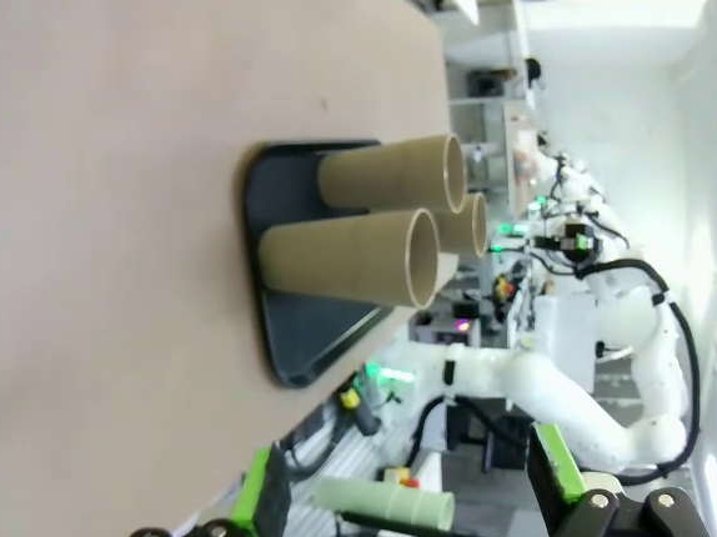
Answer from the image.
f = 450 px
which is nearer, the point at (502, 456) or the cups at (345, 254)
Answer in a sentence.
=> When the point at (502, 456) and the cups at (345, 254) are compared by distance to the camera, the closer is the cups at (345, 254).
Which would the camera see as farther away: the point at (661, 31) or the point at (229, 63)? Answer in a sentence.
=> Measured from the camera, the farther of the point at (661, 31) and the point at (229, 63) is the point at (661, 31).
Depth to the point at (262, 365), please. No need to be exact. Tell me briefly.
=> The point at (262, 365) is at a depth of 446 mm.
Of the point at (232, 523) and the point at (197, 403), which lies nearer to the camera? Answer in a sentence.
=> Of the point at (232, 523) and the point at (197, 403), the camera is closer to the point at (232, 523).
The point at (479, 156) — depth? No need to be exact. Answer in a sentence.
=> In this image, the depth of the point at (479, 156) is roughly 2247 mm.
